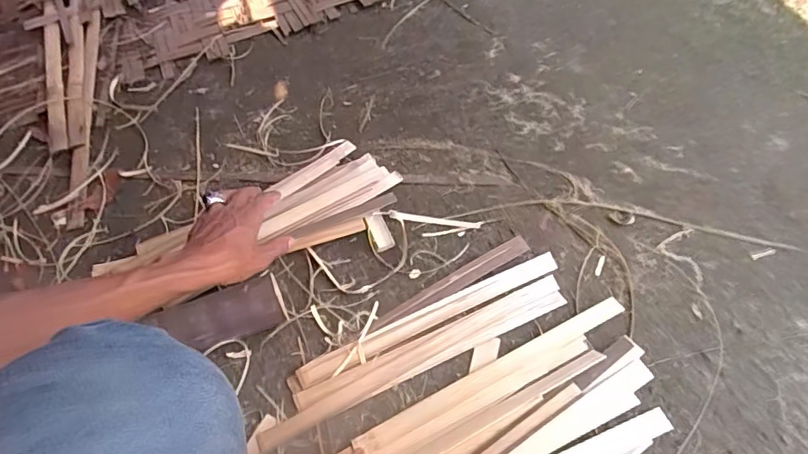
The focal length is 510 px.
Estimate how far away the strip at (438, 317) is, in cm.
62.3
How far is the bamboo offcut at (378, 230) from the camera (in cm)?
69.3
